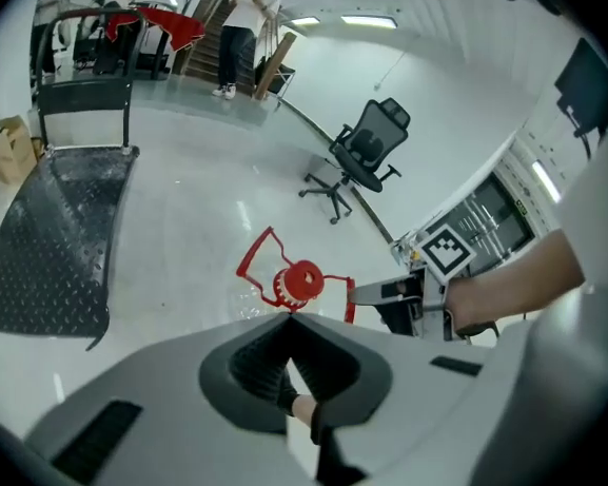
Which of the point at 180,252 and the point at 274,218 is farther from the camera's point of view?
the point at 274,218

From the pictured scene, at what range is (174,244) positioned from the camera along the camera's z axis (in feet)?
1.969

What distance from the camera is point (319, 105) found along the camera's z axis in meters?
2.682

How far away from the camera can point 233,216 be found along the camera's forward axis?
0.883 metres

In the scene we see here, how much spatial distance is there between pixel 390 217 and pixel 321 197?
43.50 inches

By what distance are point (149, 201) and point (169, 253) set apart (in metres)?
0.339

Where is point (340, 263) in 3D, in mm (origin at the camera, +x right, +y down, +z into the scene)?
(290, 158, 1240)

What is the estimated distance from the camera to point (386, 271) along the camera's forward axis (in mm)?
1619

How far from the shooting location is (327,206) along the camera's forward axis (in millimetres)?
1636

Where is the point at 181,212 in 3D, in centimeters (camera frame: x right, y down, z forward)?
(-64.2, -15.7, 69.5)

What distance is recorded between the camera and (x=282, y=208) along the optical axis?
1194 millimetres

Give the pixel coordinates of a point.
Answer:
(291, 325)

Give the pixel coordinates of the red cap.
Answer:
[300, 279]

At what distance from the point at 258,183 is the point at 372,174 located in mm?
1038

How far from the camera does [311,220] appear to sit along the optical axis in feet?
4.318

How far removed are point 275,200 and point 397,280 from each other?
1.106m

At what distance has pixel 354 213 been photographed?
1.973 meters

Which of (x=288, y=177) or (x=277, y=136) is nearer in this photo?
(x=277, y=136)

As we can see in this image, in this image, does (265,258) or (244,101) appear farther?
(244,101)
